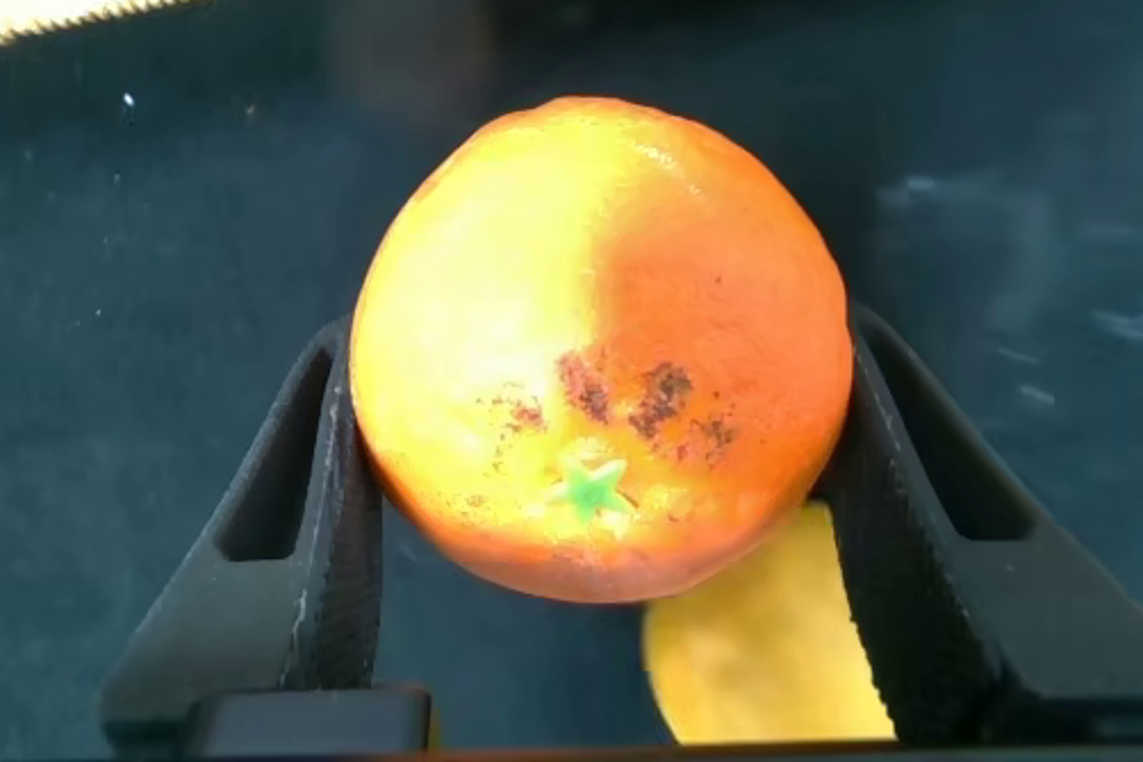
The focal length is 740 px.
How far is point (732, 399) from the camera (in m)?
0.082
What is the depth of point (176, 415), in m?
0.177
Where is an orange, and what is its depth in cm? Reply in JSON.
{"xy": [602, 344], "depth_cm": 7.8}
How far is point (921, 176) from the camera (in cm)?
16.3
